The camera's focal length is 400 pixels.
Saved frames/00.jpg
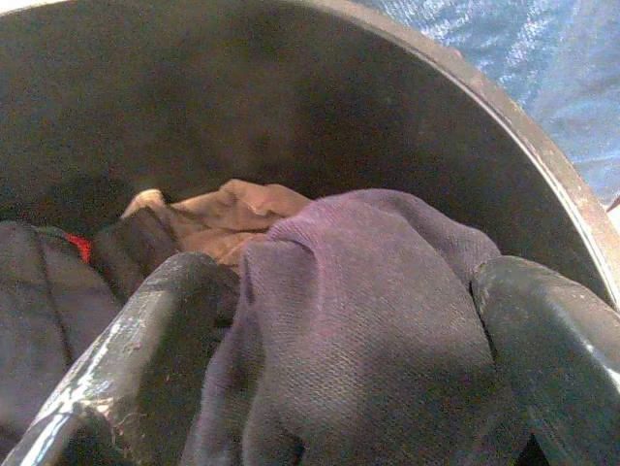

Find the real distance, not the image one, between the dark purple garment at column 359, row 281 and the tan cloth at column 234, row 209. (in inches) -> In the real scene, the dark purple garment at column 359, row 281 and the tan cloth at column 234, row 209 are separated by 8.3 in, point to point.
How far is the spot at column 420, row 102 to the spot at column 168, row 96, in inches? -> The distance of the spot at column 420, row 102 from the spot at column 168, row 96 is about 5.2 in.
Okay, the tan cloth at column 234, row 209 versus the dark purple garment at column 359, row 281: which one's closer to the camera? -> Of the tan cloth at column 234, row 209 and the dark purple garment at column 359, row 281, the one in front from the camera's view is the dark purple garment.
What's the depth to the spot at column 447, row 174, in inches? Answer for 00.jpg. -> Judging by eye, the spot at column 447, row 174 is 7.2 in from the camera.
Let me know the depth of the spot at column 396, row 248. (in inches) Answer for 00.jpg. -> From the lens, the spot at column 396, row 248 is about 3.7 in away.
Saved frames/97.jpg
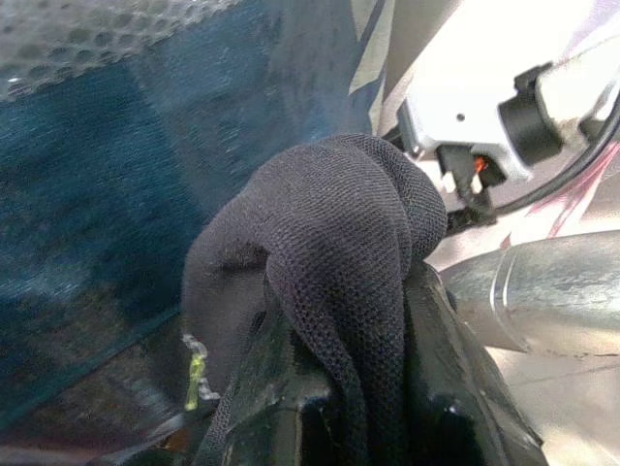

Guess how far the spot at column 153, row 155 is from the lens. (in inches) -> From the viewpoint of this photo, the spot at column 153, row 155 is 8.0 in away.
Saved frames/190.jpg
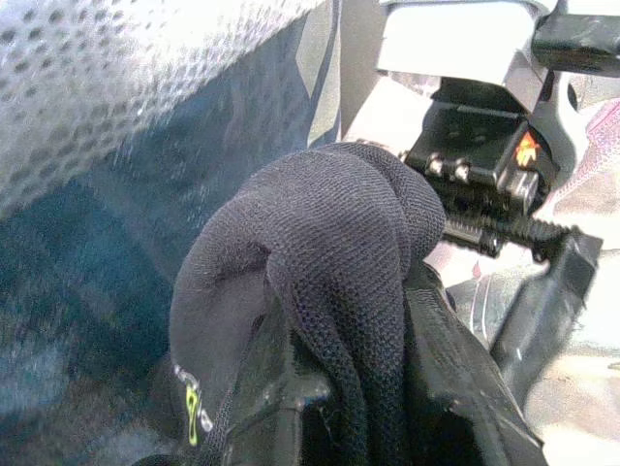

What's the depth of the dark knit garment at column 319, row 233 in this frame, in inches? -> Looking through the camera, the dark knit garment at column 319, row 233 is about 2.5 in away.
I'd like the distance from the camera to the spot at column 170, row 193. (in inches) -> Looking through the camera, the spot at column 170, row 193 is about 9.0 in away.
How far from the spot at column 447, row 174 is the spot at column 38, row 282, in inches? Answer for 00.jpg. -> In the real scene, the spot at column 38, row 282 and the spot at column 447, row 174 are separated by 7.5 in, point to point.
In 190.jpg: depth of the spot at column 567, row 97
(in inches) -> The spot at column 567, row 97 sits 5.1 in from the camera.
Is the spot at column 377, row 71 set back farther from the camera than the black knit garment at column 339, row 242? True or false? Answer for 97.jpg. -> True.
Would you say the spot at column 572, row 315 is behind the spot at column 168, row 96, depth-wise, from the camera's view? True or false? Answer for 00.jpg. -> False.
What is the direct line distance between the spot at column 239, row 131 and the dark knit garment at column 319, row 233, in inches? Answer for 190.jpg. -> The segment joining the spot at column 239, row 131 and the dark knit garment at column 319, row 233 has a length of 8.3 in.
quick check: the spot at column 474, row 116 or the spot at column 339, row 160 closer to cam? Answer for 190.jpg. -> Of the spot at column 474, row 116 and the spot at column 339, row 160, the lower depth value goes to the spot at column 339, row 160.
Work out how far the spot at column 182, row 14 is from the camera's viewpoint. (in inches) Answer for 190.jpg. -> The spot at column 182, row 14 is at a depth of 6.3 in.
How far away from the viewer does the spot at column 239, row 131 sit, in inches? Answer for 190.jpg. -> Measured from the camera, the spot at column 239, row 131 is 10.1 in away.
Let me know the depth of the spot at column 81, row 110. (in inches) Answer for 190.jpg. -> The camera is separated from the spot at column 81, row 110 by 5.8 in.
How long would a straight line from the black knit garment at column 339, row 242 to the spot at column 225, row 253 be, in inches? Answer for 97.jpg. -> Measured in 3D, the distance from the black knit garment at column 339, row 242 to the spot at column 225, row 253 is 1.7 in.
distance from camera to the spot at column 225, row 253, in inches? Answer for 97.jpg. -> The depth of the spot at column 225, row 253 is 3.9 in.
